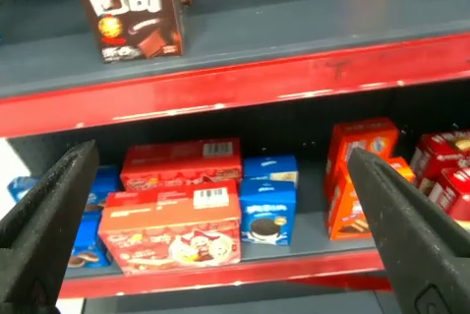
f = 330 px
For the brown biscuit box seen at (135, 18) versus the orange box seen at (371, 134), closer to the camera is the brown biscuit box.
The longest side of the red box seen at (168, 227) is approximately 22.0 centimeters.
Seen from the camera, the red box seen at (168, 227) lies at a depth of 50.4 centimeters.
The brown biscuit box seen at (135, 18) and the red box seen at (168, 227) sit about 30.3 centimeters from each other.
